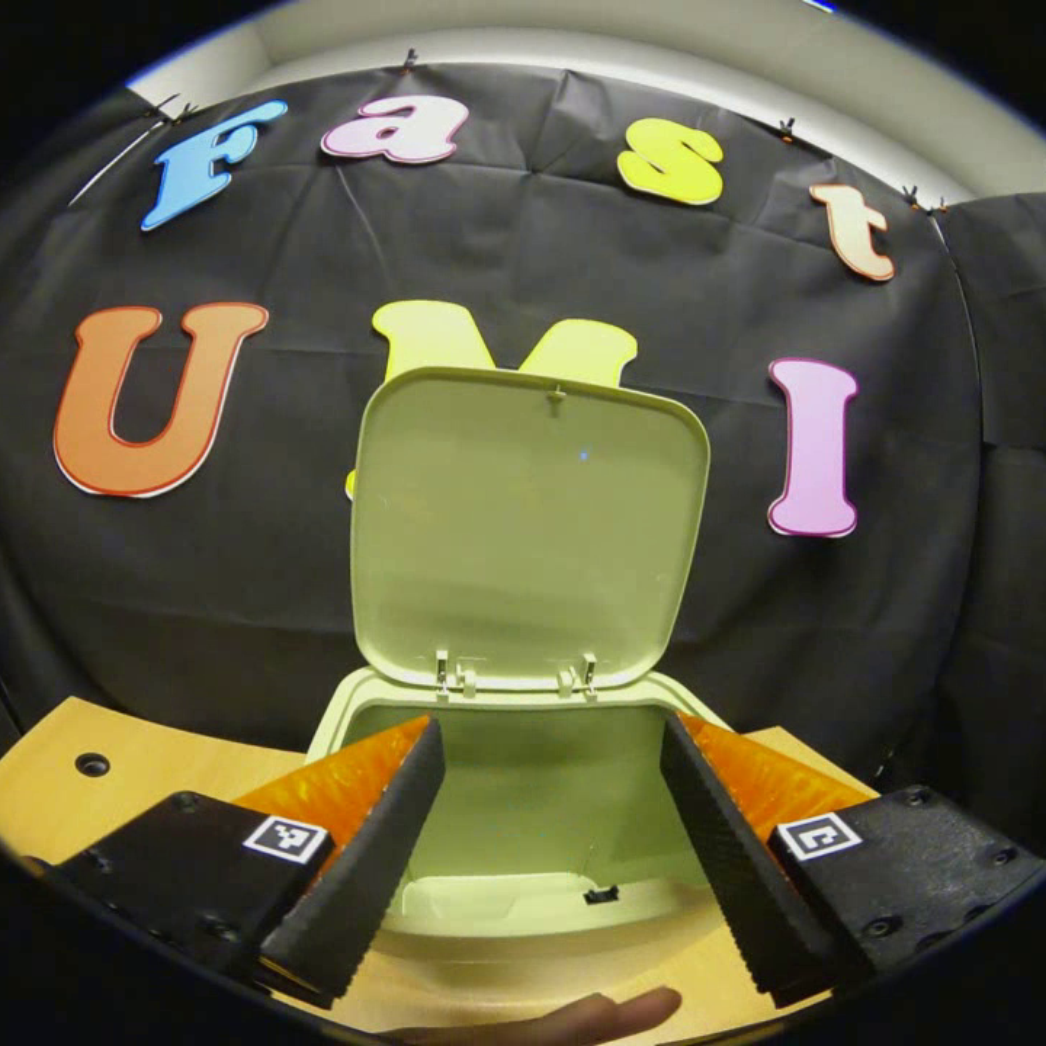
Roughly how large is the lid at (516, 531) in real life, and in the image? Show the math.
Real size ≈ 17.9 cm
Edge pixels: (351, 517), (693, 548)
Size in pixels = √((693 - 351)² + (548 - 517)²) = 343 px
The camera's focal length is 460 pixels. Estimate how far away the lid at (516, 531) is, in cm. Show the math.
Depth = focal length × real size / size in pixels = 460 × 17.9 / 343 = 24.0 cm
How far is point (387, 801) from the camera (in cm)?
9.0
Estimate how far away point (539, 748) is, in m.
0.266
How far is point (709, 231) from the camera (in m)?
0.535
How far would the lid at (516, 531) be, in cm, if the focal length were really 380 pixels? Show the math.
Depth = focal length × real size / size in pixels = 380 × 17.9 / 343 = 19.8 cm
